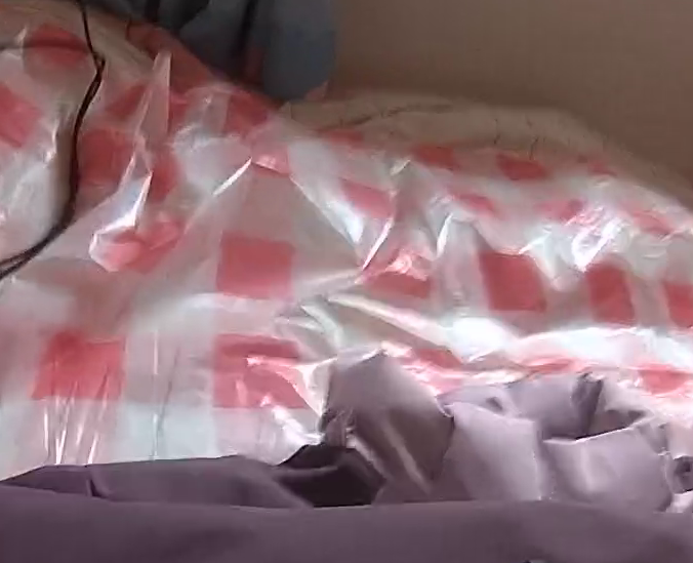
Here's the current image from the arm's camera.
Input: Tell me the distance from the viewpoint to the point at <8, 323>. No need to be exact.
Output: 35 centimetres
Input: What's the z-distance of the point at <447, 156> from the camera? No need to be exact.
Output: 70 centimetres
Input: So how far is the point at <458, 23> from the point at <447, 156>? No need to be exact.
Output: 27 centimetres
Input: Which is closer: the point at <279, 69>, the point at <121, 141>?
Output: the point at <121, 141>
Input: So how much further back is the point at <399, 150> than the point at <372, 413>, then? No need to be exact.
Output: 42 centimetres
